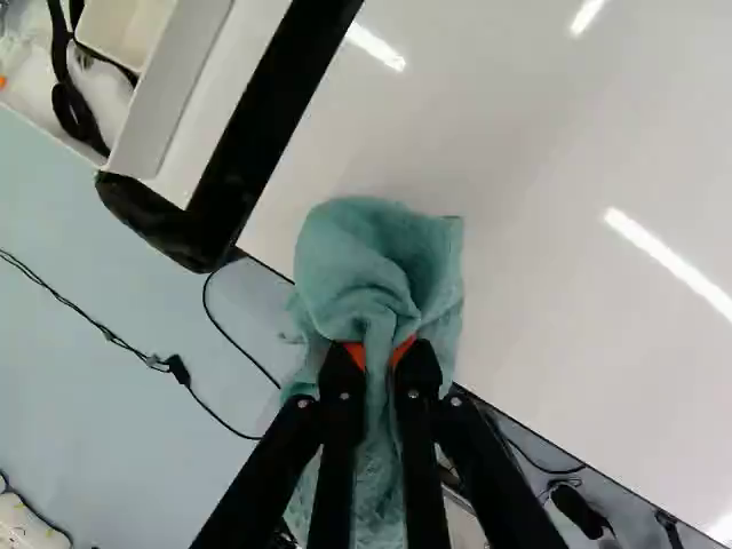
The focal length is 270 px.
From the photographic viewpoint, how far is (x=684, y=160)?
177 millimetres

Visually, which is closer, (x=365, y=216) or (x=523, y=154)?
(x=365, y=216)

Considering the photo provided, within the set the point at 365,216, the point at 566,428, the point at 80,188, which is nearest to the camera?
the point at 365,216

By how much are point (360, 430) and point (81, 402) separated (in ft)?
5.921

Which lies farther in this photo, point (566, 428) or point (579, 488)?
point (579, 488)

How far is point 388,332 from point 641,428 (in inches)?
9.19

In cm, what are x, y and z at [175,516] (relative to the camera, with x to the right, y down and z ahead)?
(-97.6, 112.8, 129.0)

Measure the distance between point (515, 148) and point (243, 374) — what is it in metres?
1.217

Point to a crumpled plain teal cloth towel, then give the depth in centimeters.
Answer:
[357, 249], 14.3 centimeters

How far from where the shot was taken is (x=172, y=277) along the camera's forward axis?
1065 millimetres

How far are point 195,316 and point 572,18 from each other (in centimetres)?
128.4

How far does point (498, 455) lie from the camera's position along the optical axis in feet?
0.326

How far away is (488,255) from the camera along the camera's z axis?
0.648 ft

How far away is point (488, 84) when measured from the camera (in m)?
0.181

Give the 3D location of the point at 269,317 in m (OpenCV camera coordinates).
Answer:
(-0.414, 0.128, 1.057)

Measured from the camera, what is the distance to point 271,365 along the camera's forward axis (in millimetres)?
1095

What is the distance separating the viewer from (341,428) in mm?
112

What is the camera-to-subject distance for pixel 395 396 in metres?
0.129
